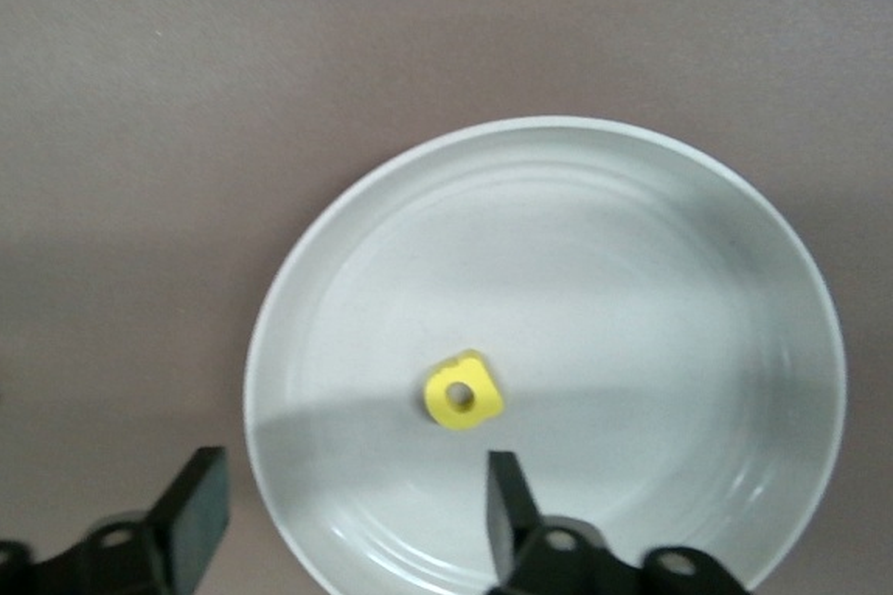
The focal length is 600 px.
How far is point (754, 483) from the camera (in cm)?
21.3
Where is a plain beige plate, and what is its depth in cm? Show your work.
Position in the image: (708, 258)
Opposite edges: (245, 406), (839, 325)
Size in pixels = √((839 - 245)² + (406 - 325)²) = 599 px
Actual size ≈ 19.4 cm
Distance from the camera = focal length · actual size / size in pixels = 600 · 19.4 / 599 = 19.4 cm
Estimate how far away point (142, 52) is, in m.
0.21
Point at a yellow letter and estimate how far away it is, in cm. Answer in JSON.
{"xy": [458, 393], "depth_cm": 21.9}
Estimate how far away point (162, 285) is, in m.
0.22
